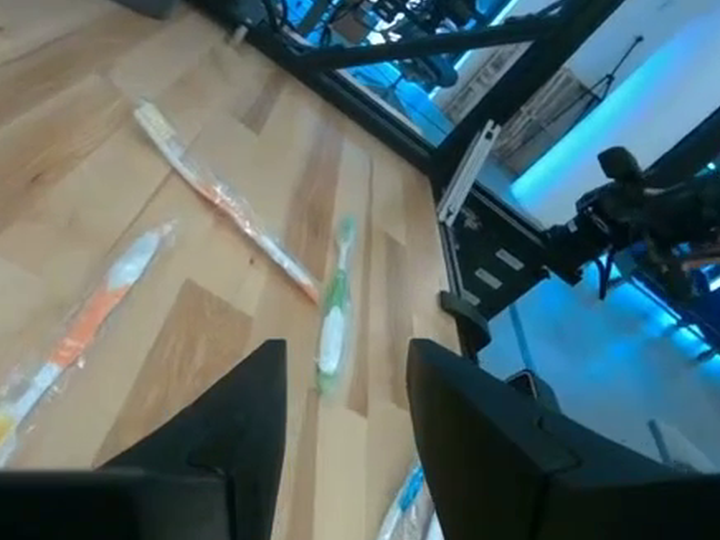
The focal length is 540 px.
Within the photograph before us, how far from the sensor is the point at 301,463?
26.7 cm

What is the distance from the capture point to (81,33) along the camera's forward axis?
0.404 m

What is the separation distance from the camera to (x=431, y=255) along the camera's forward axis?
56.4cm

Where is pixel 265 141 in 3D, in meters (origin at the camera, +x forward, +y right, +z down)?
(0.487, -0.088, -0.119)

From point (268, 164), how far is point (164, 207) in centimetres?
14.8

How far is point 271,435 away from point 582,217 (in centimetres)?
80.0

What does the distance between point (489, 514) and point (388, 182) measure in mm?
573

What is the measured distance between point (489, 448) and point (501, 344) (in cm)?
273.0

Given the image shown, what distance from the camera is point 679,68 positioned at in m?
3.887

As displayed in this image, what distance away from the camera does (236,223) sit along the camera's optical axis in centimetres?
37.0

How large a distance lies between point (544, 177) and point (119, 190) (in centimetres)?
448.5

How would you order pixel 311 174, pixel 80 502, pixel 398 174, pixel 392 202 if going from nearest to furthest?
pixel 80 502 < pixel 311 174 < pixel 392 202 < pixel 398 174

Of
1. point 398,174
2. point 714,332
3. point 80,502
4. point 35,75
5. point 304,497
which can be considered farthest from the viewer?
point 714,332

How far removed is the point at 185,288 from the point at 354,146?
0.389 meters

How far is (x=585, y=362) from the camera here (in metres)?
3.298

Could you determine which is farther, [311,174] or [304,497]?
[311,174]

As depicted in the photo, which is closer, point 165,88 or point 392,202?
point 165,88

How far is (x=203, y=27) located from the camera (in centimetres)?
58.3

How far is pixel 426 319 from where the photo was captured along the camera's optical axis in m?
0.460

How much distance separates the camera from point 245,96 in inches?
20.85

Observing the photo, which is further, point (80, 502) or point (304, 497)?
point (304, 497)

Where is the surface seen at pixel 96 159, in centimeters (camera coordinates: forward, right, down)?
(31.6, -16.3, -6.9)

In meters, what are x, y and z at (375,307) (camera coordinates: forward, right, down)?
(0.417, 0.011, 0.029)
